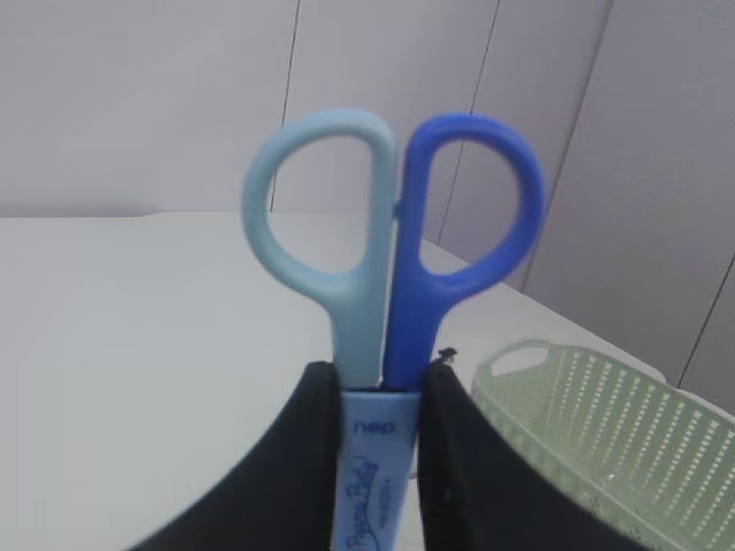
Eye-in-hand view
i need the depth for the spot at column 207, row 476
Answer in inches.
Approximately 15in
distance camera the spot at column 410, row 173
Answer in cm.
Approximately 10cm
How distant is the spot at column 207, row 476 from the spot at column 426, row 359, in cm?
Approximately 31cm
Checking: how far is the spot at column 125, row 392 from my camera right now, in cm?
Approximately 43cm
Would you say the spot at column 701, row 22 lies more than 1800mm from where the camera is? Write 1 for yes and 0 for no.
0
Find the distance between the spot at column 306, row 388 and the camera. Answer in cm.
Approximately 10cm
